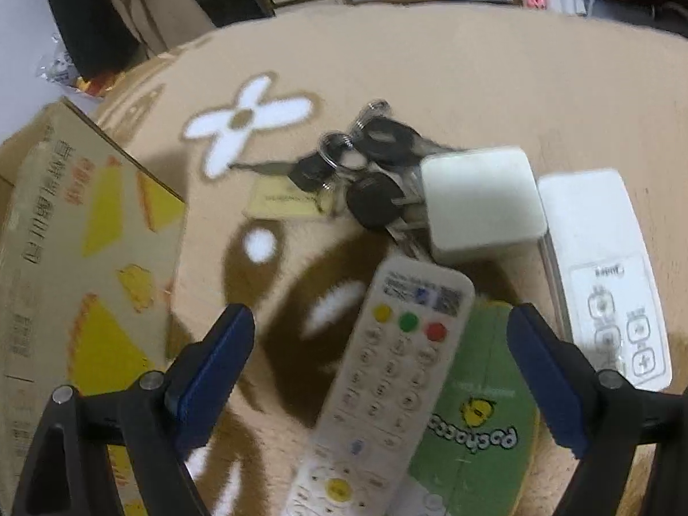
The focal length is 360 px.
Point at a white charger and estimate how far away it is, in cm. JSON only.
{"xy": [484, 209], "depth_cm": 14.5}
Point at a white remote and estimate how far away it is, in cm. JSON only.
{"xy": [405, 338], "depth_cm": 12.9}
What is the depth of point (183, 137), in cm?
23.7
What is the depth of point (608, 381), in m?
0.07
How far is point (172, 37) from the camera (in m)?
0.79
